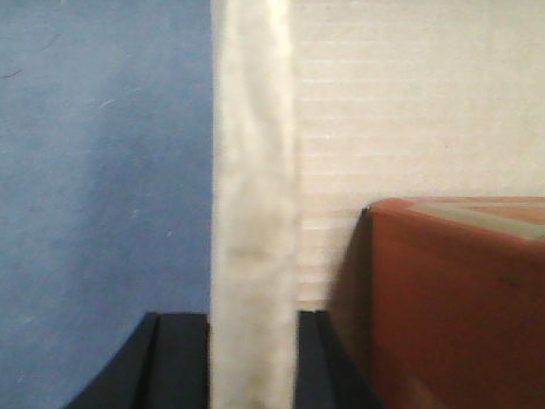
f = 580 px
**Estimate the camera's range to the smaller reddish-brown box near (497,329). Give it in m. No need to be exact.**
0.15

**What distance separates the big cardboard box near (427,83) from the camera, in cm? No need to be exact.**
26

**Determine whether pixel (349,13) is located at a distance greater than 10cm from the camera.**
Yes

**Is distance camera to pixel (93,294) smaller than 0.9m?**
Yes

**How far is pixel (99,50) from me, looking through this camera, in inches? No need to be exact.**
27

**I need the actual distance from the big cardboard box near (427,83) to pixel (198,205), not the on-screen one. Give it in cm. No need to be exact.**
37

